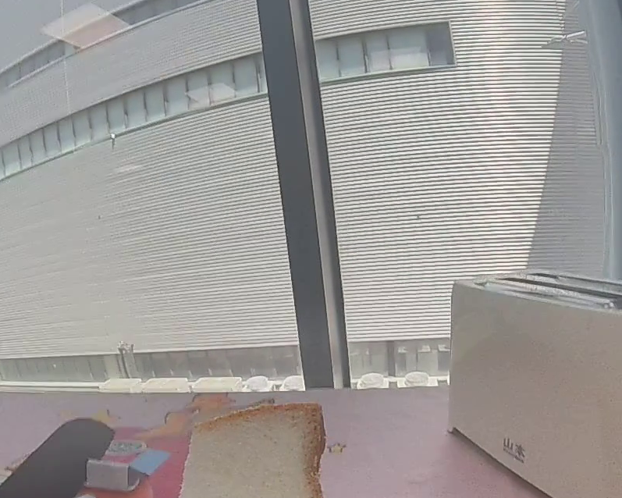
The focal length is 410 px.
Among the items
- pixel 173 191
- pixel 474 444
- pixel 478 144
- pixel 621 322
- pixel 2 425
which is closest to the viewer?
pixel 621 322

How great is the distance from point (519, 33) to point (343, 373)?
85.0 centimetres

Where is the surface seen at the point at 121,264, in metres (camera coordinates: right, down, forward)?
(-0.544, 0.028, 1.113)

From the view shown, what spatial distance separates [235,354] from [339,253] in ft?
1.35

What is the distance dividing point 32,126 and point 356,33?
0.98 meters

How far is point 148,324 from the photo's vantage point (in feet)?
3.67

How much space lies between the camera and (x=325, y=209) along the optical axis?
2.743 feet

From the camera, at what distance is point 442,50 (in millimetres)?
860

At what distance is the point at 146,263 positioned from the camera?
1.09 metres

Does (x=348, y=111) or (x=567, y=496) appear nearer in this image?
(x=567, y=496)

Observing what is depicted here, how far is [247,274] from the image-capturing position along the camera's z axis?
1.03 metres

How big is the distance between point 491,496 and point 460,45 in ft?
2.91

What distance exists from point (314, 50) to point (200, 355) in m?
0.82

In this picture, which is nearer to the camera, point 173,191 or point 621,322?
point 621,322

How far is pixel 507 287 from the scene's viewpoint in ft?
1.06

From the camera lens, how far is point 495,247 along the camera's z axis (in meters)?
0.88

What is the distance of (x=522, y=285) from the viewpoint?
31.4 centimetres

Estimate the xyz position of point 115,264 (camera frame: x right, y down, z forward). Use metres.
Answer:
(-0.563, 0.027, 1.117)

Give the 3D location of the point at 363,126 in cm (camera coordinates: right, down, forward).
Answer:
(11.3, -27.0, 90.3)

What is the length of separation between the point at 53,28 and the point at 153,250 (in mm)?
770

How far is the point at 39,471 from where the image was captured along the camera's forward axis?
9.82 inches

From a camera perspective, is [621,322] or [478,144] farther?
[478,144]

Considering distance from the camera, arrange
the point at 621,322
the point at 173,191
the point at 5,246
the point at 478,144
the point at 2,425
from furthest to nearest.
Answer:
the point at 5,246
the point at 173,191
the point at 478,144
the point at 2,425
the point at 621,322
